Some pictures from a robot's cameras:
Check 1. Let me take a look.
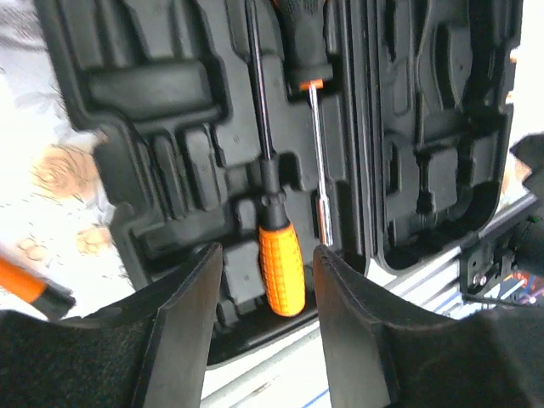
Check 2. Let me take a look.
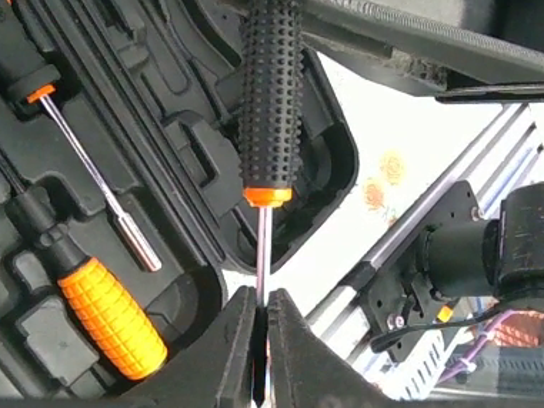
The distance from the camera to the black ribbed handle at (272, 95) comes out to 4.7 inches.
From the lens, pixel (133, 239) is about 11.0 inches away.
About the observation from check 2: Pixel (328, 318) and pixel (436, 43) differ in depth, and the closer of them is pixel (436, 43).
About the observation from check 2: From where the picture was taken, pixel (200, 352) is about 3.9 inches away.
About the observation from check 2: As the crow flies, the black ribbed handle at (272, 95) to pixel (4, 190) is 6.6 inches.
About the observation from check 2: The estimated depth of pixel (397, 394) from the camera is 17.0 inches.
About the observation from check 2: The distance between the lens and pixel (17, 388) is 9.1 inches.
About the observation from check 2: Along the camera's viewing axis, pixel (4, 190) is 9.4 inches out.
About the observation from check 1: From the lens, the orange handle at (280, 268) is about 7.8 inches away.
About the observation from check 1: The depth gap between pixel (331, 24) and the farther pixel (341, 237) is 1.9 inches.
